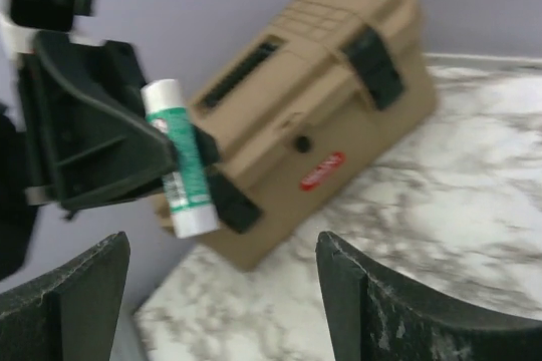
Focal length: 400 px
Wider than 0.15 m? I mean the tan hard case at (306,108). Format: JSON Answer: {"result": true}
Tell me: the tan hard case at (306,108) or the green glue stick, which is nearer the camera? Format: JSON Answer: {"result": "green glue stick"}
